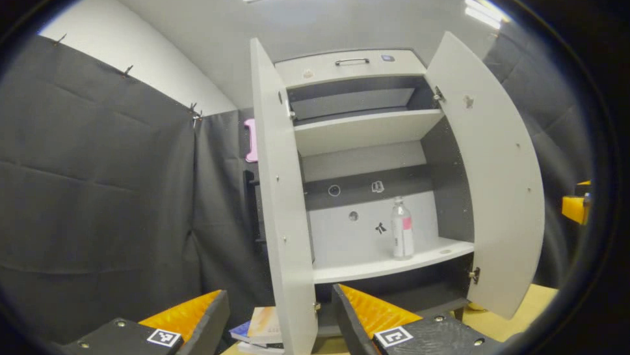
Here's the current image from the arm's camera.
Input: the camera and the spot at (364,93) less than 290 mm apart? Write 1 for yes and 0 for no.
Output: 0
Input: Give the depth of the spot at (121,117) relative to the camera.
Output: roughly 622 mm
Input: Check whether the distance from the camera to the spot at (299,47) exceeds 3000 mm. Write 1 for yes and 0 for no.
Output: 0
Input: If you stretched a string from the spot at (160,72) straight to the spot at (429,286), how long would it be?
Output: roughly 2511 mm
Input: Is the spot at (286,318) nearer to the camera than the spot at (235,266), or the other way round?
Output: the spot at (286,318)
Input: depth check: the spot at (429,286) beyond the spot at (160,72)? Write 1 for yes and 0 for no.
Output: 0
Input: How far does the spot at (299,47) sit from the spot at (235,266)?
Output: roughly 2645 mm
